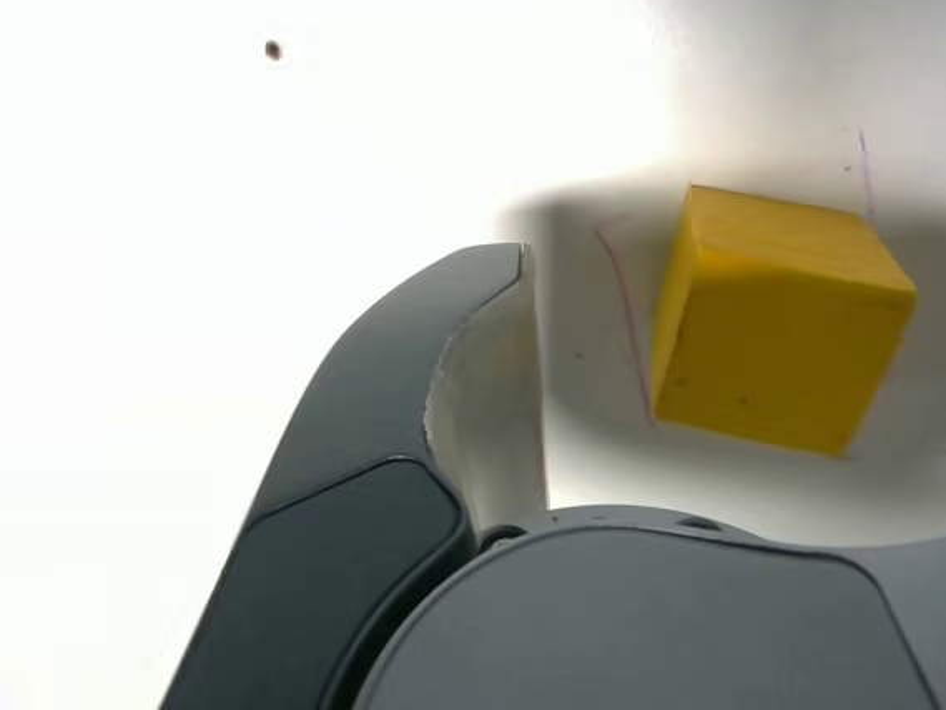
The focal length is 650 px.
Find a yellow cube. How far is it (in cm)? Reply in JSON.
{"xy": [785, 303], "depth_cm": 12.1}
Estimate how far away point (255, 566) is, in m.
0.065
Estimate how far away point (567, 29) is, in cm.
14.0
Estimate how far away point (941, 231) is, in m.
0.146
